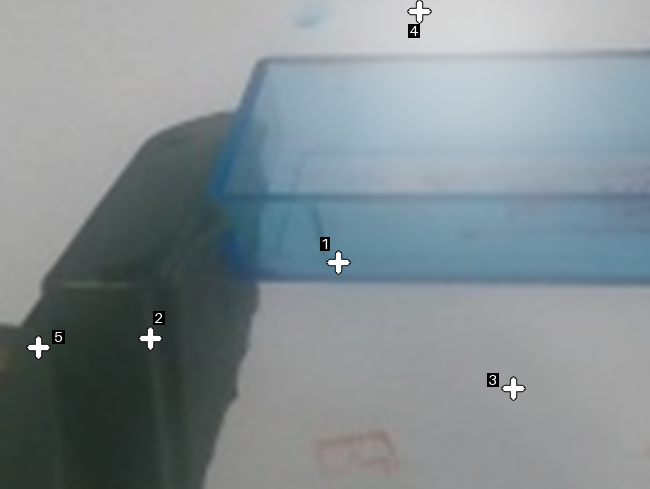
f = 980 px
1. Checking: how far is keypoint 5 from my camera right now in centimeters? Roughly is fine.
7
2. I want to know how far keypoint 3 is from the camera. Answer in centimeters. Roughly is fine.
18
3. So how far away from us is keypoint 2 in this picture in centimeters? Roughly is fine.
8
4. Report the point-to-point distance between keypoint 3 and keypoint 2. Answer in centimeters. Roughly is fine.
12
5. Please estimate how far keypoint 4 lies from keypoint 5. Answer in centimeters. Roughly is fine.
18
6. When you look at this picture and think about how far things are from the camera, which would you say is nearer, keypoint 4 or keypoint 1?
keypoint 1
